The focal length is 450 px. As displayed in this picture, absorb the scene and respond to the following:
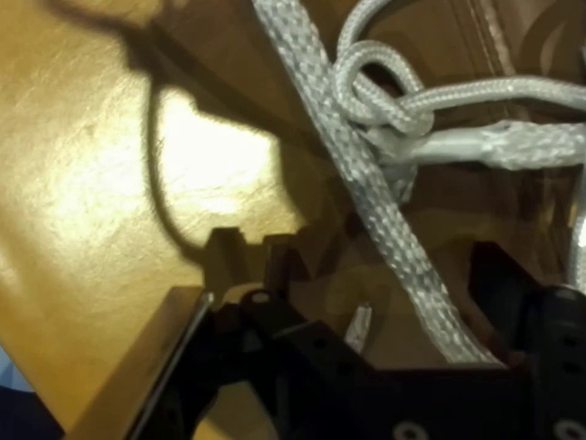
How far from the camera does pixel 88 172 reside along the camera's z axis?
167 millimetres

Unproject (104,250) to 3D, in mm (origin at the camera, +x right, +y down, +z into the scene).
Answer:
(-73, 12, 175)

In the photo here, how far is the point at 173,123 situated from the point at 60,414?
135 millimetres

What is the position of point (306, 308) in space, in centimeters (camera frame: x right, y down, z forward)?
(0.5, 3.4, 17.2)

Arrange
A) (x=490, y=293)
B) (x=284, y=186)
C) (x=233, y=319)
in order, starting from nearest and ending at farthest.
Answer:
(x=233, y=319), (x=490, y=293), (x=284, y=186)

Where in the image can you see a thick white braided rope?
(367, 190)

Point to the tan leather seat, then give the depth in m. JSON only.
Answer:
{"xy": [36, 183], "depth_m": 0.171}

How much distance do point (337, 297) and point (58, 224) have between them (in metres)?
0.111

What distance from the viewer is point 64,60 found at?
158mm

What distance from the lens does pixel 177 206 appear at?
16.7 cm

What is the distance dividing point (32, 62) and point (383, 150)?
0.126m

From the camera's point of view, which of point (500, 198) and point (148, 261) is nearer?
point (500, 198)

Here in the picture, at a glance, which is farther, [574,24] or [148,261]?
[148,261]

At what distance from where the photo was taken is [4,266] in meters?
0.180

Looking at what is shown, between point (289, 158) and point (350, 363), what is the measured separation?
0.283 feet

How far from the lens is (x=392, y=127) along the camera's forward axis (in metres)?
0.145

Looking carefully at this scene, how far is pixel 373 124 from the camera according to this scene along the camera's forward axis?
0.145 meters

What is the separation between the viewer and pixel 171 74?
154mm

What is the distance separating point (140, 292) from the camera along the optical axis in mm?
178
